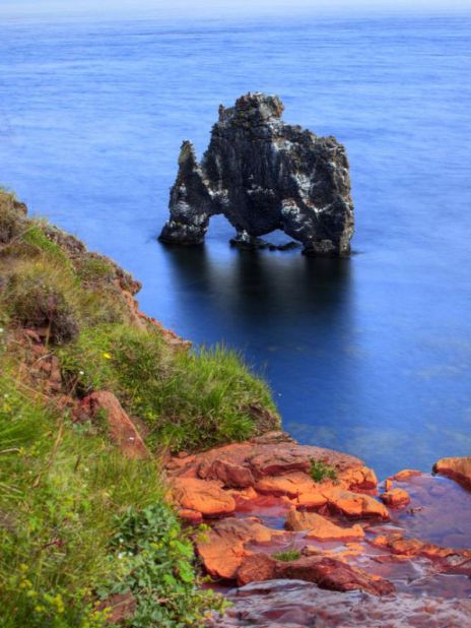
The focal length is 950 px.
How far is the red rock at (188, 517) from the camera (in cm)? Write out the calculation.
Endpoints: (177, 514), (203, 518)
Actual size ≈ 28.7 cm
Size in pixels = √((203 − 177)² + (518 − 514)²) = 26 px
Distance = focal length × actual size ÷ size in pixels = 950 × 28.7 ÷ 26 = 1048.7 cm
